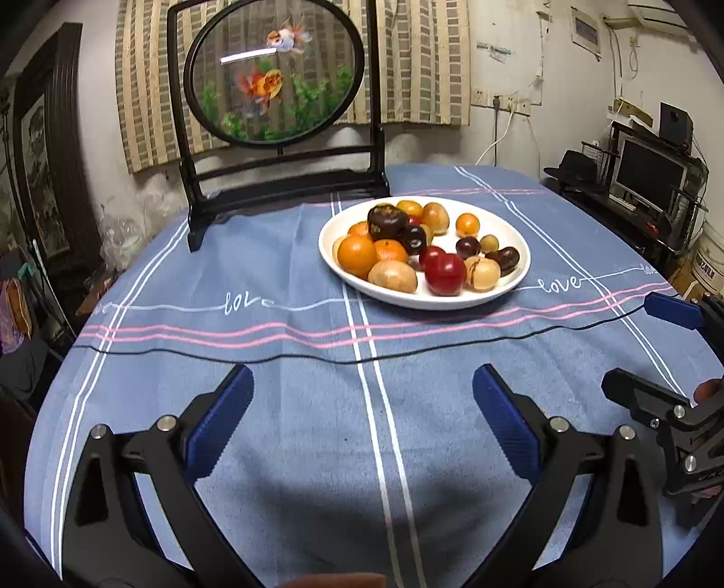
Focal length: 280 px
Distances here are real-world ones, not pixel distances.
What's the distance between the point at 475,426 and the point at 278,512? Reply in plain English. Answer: They're about 14.7 centimeters apart.
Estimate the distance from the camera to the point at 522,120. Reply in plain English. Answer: Roughly 97.9 centimeters from the viewpoint.
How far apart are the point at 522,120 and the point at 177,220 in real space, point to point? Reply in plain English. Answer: I'd say 140.5 centimeters.
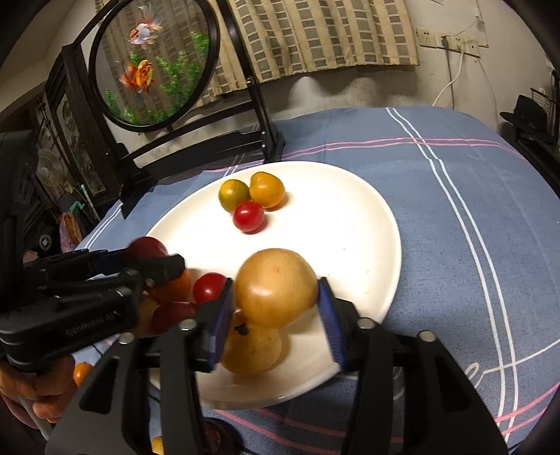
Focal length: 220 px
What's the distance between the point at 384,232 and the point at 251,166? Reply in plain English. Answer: They're about 26.8 centimeters apart.
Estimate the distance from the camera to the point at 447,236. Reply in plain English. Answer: Roughly 13.7 centimeters from the viewpoint.
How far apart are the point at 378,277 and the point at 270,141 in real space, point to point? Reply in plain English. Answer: I'd say 25.6 centimeters.
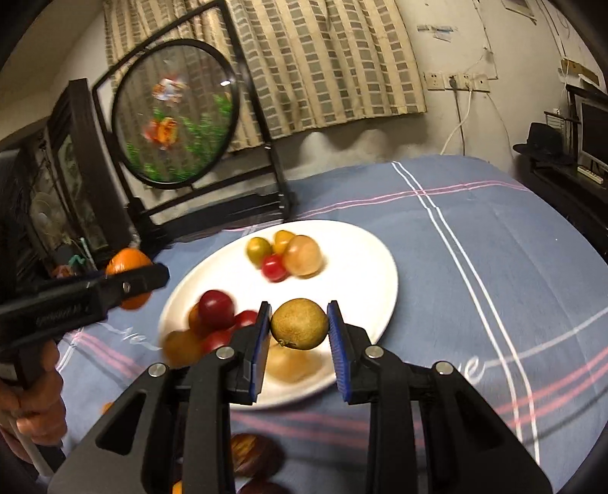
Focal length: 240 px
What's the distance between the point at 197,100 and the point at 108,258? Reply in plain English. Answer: They're about 153.9 centimeters apart.
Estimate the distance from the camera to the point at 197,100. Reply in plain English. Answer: Roughly 31.4 centimeters from the viewpoint.
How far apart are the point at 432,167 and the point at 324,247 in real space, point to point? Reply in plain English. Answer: I'd say 30.9 centimeters.
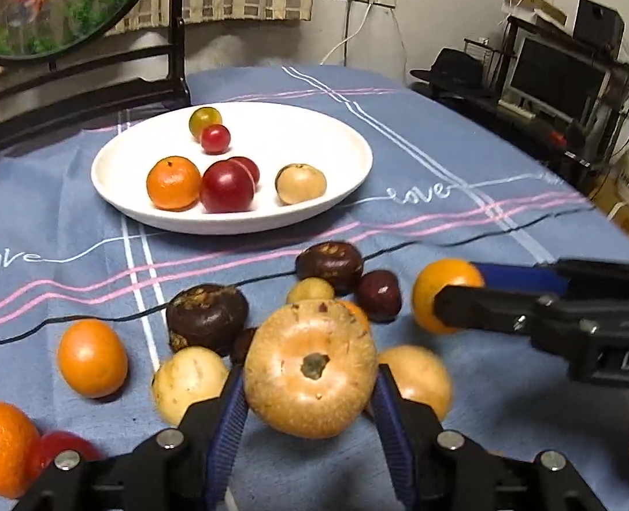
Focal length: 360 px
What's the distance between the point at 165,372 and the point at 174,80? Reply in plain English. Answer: They're about 42.4 centimeters apart.
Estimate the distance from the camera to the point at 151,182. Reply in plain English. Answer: Roughly 24.6 centimeters from the viewpoint.
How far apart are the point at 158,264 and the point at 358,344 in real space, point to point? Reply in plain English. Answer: I'd say 16.5 centimeters.
